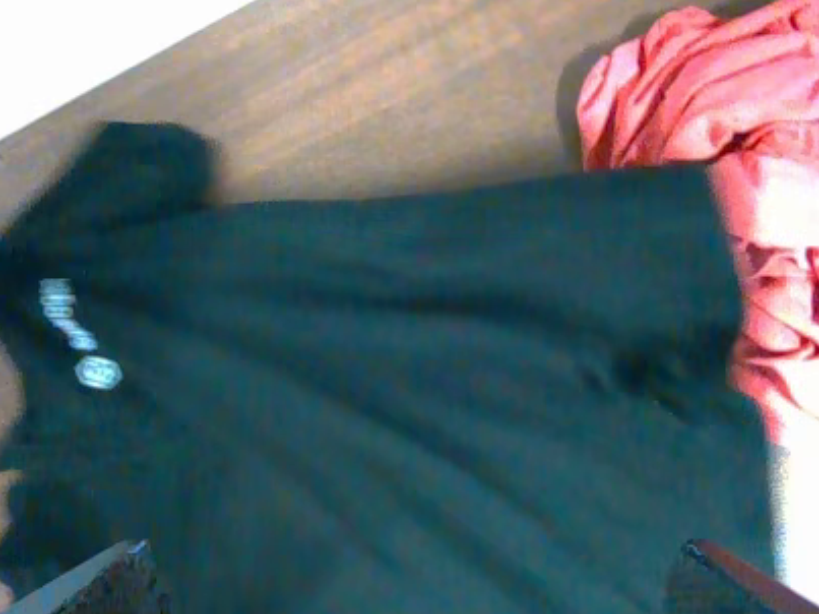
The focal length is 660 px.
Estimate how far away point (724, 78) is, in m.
0.39
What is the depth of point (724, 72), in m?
0.39
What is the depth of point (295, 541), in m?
0.43
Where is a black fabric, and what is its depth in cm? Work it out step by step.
Pixel: (419, 438)
Endpoints: (25, 411), (754, 411)
Size in pixels = 754 - 25 = 729 px
Actual size ≈ 50.1 cm
Distance from the camera = focal length * actual size / size in pixels = 660 * 50.1 / 729 = 45.4 cm
